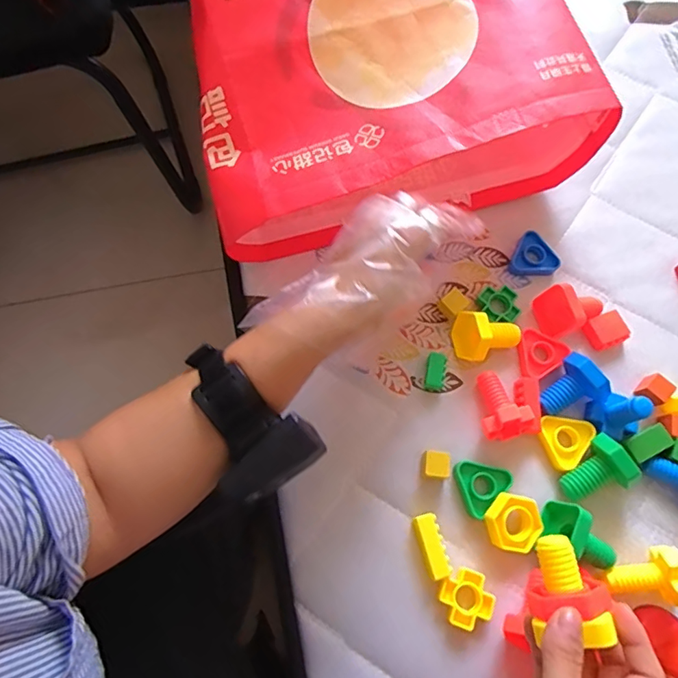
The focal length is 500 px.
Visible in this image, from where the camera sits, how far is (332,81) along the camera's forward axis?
438 mm

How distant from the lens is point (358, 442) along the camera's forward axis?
0.424m

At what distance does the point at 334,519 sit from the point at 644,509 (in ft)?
0.853

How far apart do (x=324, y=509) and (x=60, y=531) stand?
0.201 metres

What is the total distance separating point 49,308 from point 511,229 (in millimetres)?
813

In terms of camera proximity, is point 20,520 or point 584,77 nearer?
point 20,520

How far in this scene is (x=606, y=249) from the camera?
0.497m

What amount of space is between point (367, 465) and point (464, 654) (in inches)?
6.11

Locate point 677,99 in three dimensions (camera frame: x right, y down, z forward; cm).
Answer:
(38.0, -26.9, 55.9)

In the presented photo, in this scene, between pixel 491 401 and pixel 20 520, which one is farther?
pixel 491 401

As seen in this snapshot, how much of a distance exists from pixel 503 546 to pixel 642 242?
0.333 metres

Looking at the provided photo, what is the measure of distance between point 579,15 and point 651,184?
23.5 cm

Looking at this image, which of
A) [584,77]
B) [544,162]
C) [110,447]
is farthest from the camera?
[544,162]

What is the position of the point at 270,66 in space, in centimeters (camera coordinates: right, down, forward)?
(-5.9, -23.6, 43.1)

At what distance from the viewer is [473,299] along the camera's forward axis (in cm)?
47.4

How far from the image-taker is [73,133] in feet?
3.468

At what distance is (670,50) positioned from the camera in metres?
0.579

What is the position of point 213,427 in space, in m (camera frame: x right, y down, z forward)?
(-0.083, 0.058, 0.328)

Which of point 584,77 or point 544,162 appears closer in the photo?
point 584,77

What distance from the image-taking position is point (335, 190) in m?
0.410

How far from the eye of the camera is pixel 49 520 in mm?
258

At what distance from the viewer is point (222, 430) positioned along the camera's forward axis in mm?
325

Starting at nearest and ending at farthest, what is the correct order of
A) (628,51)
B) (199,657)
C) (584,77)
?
(199,657) → (584,77) → (628,51)
